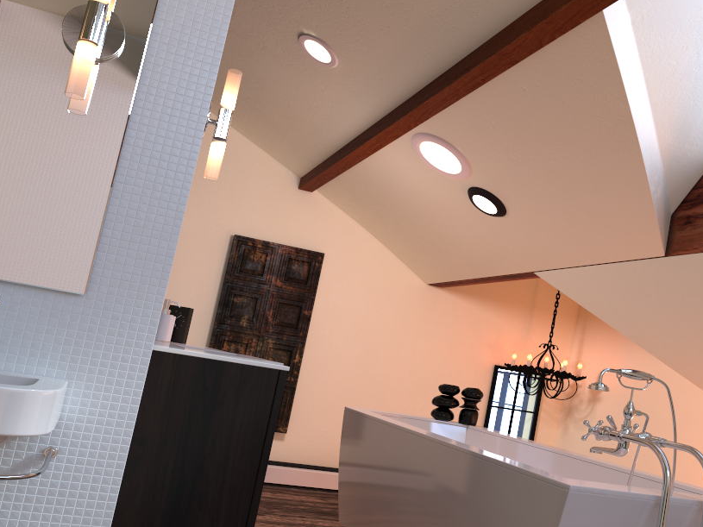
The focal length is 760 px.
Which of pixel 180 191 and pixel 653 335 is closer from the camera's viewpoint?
pixel 180 191

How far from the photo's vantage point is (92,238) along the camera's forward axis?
1.70m

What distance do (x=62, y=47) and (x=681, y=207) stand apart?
8.38ft

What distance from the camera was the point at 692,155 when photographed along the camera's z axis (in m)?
3.07

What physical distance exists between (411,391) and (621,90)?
3.41m

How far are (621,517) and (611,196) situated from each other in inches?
58.4

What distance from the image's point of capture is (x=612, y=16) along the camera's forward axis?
95.7 inches

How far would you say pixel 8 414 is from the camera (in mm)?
1341

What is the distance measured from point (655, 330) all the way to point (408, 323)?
7.71 ft

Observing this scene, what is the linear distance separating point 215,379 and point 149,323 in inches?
13.3

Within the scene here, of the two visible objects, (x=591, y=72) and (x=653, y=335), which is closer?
(x=591, y=72)

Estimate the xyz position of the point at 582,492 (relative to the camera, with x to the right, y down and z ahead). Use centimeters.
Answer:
(64, 64, 207)

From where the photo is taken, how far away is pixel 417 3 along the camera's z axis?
9.53 ft

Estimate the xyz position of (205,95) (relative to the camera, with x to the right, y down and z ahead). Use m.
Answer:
(-0.34, -0.39, 1.83)

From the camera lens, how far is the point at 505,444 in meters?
3.74

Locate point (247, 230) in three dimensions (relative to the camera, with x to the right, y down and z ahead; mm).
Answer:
(-714, -225, 5339)

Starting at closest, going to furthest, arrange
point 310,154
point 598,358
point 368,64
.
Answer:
point 368,64
point 310,154
point 598,358

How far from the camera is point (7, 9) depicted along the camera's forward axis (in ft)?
5.61

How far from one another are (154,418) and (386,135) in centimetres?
229

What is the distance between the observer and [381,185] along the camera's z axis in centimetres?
468

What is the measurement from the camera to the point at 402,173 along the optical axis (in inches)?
171

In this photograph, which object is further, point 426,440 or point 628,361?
point 628,361

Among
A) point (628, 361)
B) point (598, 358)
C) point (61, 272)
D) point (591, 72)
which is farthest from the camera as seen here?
point (598, 358)
